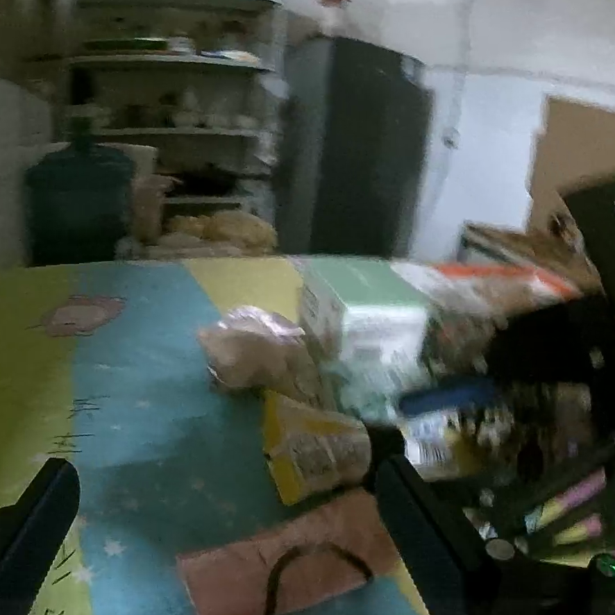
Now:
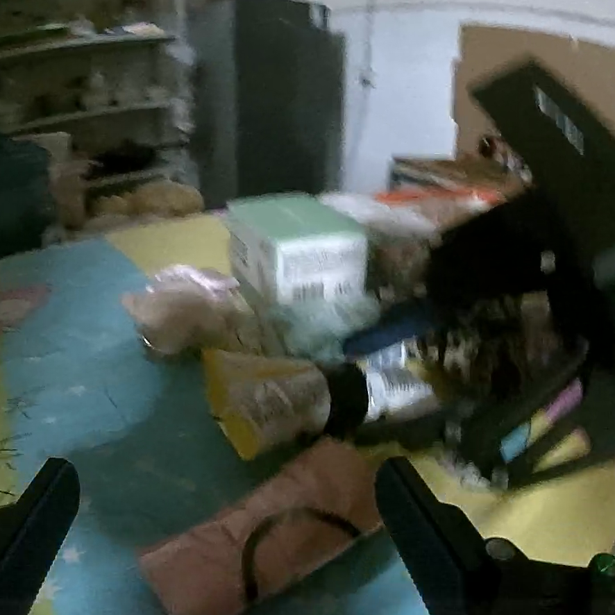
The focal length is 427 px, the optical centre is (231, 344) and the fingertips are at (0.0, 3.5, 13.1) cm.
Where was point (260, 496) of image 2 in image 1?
[294, 527]
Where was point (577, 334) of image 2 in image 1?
[611, 429]
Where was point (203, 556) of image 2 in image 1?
[234, 569]
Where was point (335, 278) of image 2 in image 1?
[393, 345]
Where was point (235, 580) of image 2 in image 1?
[259, 595]
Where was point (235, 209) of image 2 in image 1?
[310, 262]
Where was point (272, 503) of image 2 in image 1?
[303, 535]
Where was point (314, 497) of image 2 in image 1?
[340, 538]
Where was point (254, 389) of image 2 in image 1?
[305, 440]
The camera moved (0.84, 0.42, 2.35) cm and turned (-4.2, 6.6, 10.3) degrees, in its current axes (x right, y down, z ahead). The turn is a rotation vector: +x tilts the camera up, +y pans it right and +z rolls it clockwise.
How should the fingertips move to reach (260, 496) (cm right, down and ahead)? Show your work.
Same point in image 1: (294, 527)
Lens distortion: too large to triangulate
Estimated depth ~ 15.0 cm
Right of the camera ~ 1.1 cm
Down from the camera ~ 5.6 cm
From the fingertips = (right, down, depth) - fingertips = (1.1, 5.6, 15.0) - (0.0, 3.5, 13.1) = (1.1, 2.1, 1.9) cm
Is that point where the fingertips would close? no
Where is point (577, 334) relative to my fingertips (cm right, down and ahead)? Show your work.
Same point in image 1: (611, 429)
Lens distortion: too large to triangulate
Estimated depth ~ 11.8 cm
Right of the camera ~ 12.7 cm
Down from the camera ~ -0.4 cm
From the fingertips = (right, down, depth) - fingertips = (12.7, -0.4, 11.8) - (0.0, 3.5, 13.1) = (12.7, -3.9, -1.3) cm
Is that point where the fingertips would close? no
